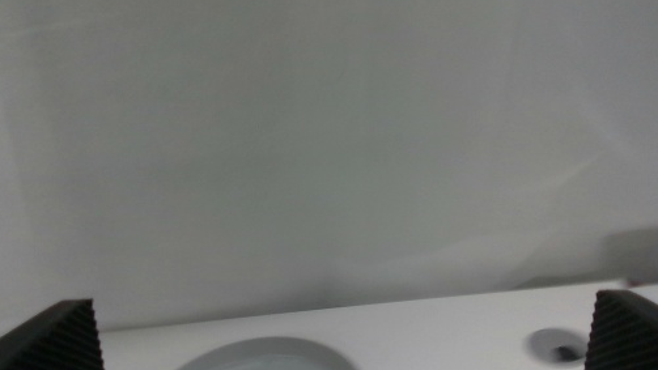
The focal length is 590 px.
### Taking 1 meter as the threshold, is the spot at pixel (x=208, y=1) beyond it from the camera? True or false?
False.

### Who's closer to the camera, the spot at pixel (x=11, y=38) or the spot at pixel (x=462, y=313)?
spot at pixel (x=11, y=38)

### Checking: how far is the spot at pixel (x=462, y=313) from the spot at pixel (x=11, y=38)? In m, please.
0.497

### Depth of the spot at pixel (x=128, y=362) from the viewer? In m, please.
0.569

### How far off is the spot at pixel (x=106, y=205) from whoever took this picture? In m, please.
0.586

